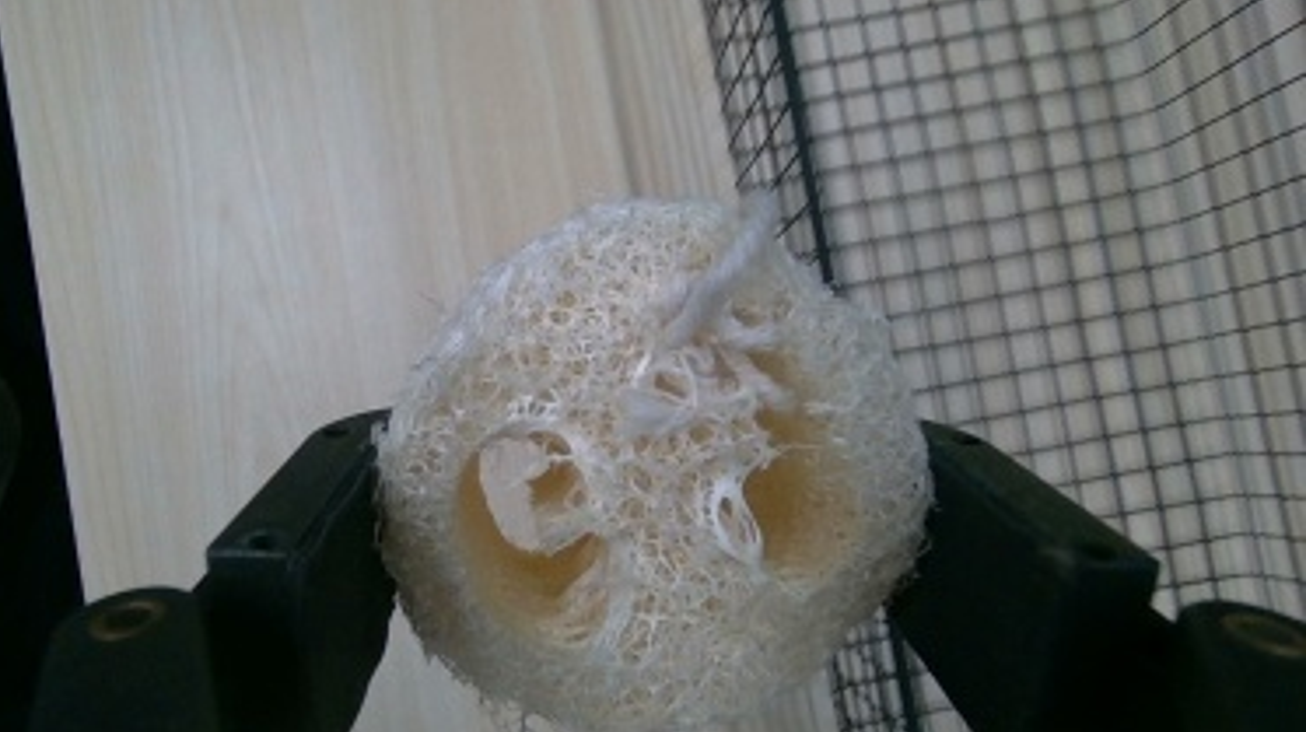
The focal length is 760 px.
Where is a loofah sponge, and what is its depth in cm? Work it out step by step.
Position in the image: (653, 471)
Edges: (453, 669), (829, 292)
Size in pixels = √((829 − 453)² + (669 − 292)²) = 532 px
Actual size ≈ 5.2 cm
Distance from the camera = focal length × actual size ÷ size in pixels = 760 × 5.2 ÷ 532 = 7.4 cm
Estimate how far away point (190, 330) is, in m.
0.263
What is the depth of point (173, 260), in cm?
26.4
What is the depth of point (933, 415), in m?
0.255
